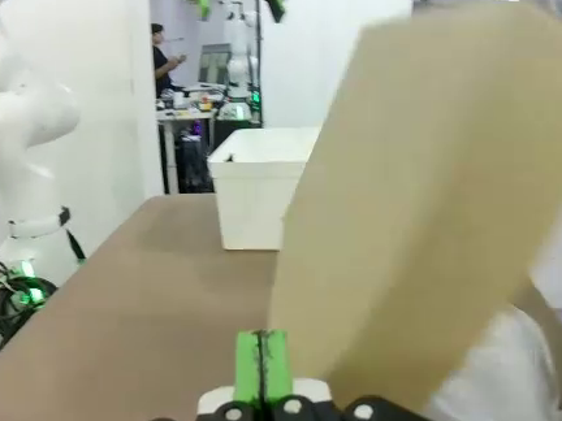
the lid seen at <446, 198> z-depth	12.3 cm.
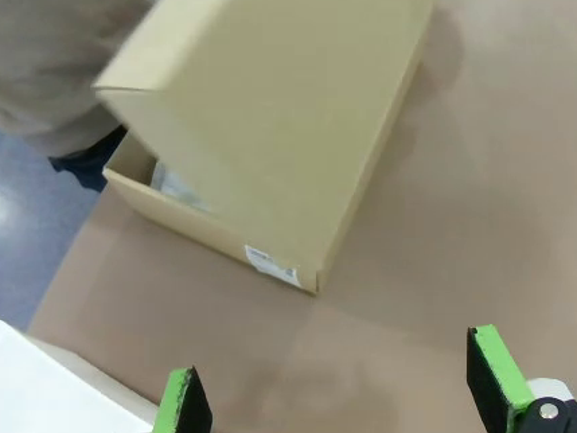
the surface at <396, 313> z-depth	48.1 cm.
